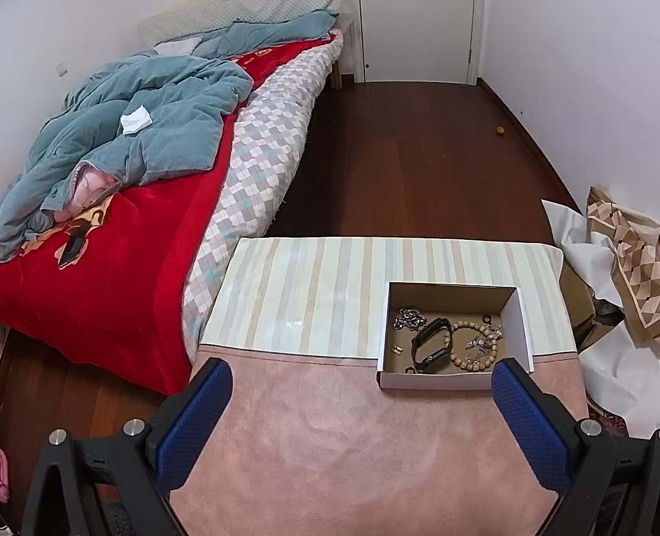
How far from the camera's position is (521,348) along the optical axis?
0.326 metres

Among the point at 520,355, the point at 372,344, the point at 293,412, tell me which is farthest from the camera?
the point at 372,344

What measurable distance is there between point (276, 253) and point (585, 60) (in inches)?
51.97

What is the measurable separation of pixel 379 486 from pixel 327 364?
6.91 inches

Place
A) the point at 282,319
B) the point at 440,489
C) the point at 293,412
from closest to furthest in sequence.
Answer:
the point at 440,489 → the point at 293,412 → the point at 282,319

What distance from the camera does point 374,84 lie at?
2.050 meters

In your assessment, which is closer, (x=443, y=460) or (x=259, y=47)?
(x=443, y=460)

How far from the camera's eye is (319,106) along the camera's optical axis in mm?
1872

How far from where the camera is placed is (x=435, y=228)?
1.117 meters

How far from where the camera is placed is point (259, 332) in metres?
0.453

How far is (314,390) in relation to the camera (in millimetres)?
390

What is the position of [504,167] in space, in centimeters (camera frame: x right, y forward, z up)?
(83.7, 130.7, 49.0)

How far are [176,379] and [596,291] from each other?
1.041 metres

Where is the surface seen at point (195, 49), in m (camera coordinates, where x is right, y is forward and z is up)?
(-0.924, 1.581, 1.423)

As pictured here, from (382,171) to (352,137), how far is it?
0.349m

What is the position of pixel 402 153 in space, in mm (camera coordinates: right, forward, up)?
(345, 1435, 557)

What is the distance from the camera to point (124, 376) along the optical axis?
600mm

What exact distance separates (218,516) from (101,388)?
0.908 meters

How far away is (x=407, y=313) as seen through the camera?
0.426 meters

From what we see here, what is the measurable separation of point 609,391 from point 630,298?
0.261 meters

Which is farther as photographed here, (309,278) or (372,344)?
(309,278)

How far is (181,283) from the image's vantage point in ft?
1.516

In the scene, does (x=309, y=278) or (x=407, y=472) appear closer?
(x=407, y=472)
